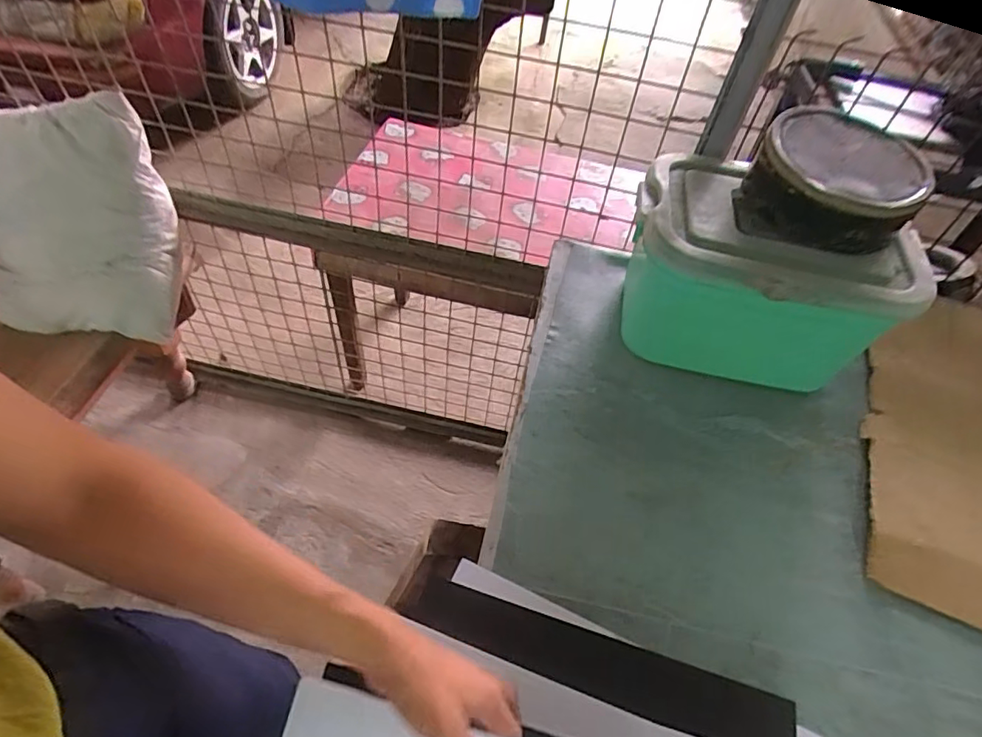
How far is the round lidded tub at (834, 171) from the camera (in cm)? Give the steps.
Endpoints: (732, 193), (932, 193)
Physical span ~ 25.3 cm
Apparent span = 932 - 732 = 200 px
Focal length ~ 550 px
Depth = focal length * physical span / apparent span = 550 * 25.3 / 200 = 69.6 cm
